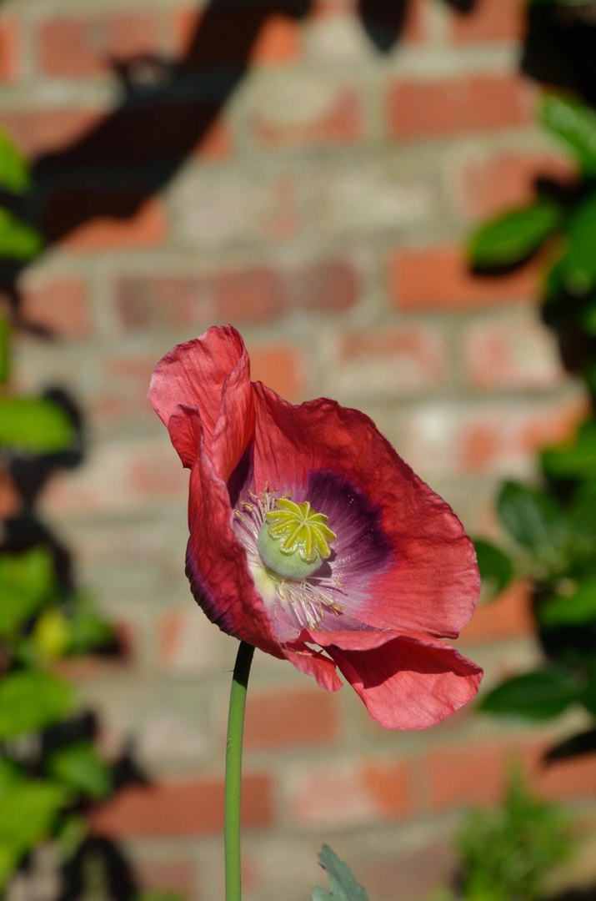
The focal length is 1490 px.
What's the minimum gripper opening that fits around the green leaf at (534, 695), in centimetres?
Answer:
About 3.2 centimetres, judging by the image.
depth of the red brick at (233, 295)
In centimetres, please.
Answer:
The red brick at (233, 295) sits about 132.1 centimetres away.
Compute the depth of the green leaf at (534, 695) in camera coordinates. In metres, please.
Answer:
About 1.011 metres from the camera.
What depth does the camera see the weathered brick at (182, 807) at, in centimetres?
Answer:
It's roughly 140.0 centimetres from the lens.
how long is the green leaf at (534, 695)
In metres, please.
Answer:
I make the green leaf at (534, 695) about 0.071 metres.
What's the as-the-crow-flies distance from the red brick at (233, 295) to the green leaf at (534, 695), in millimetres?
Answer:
I'd say 486 millimetres.
